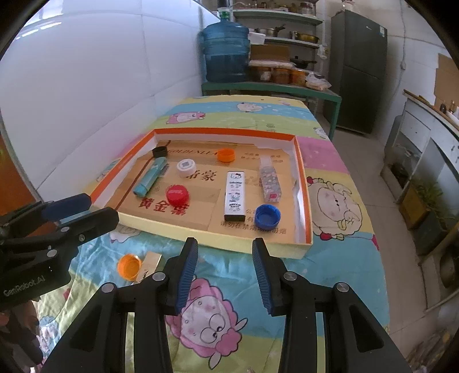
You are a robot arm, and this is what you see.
1. Is the blue cap seen at 266,219's width under 0.63 inches? True or false?
false
2. Out of the blue cap seen at 266,219 and the bedspread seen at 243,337, which is closer in?
It's the bedspread.
3. need distance the bedspread seen at 243,337 to the blue cap seen at 266,219
Answer in inches.
It's about 5.3 inches.
